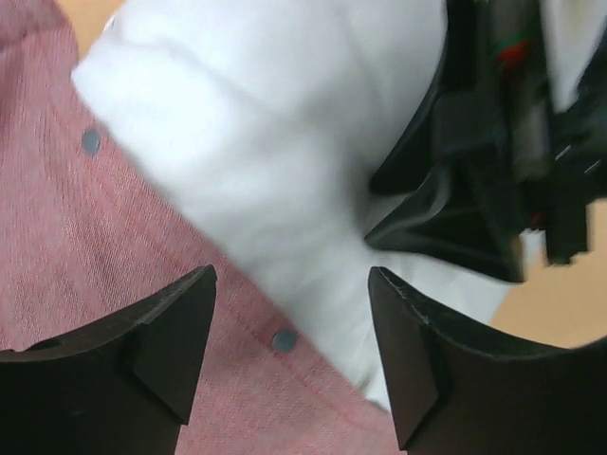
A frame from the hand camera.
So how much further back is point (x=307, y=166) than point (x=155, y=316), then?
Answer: ~0.074 m
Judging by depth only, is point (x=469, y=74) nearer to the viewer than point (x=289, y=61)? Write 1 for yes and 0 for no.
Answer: 1
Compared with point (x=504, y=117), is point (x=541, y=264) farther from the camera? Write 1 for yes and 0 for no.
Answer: 1
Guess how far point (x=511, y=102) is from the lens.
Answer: ~0.103 m
